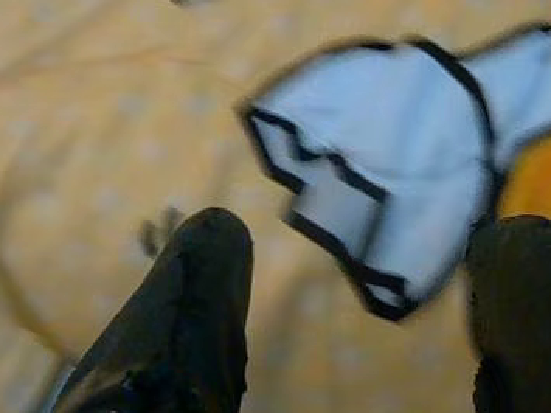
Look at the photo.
measured depth of the surface at (284,359) ... 254 mm.
point-to-point distance the surface at (284,359)–the surface at (263,199) ... 65 mm.
sensor-to-surface at (308,120) distance ... 267 mm.
the surface at (232,67) z-depth ... 291 mm.
sensor-to-surface at (194,16) distance ... 319 mm.
the surface at (308,120) distance from the surface at (342,258) ... 62 mm.
the surface at (429,354) distance from lens ... 240 mm.
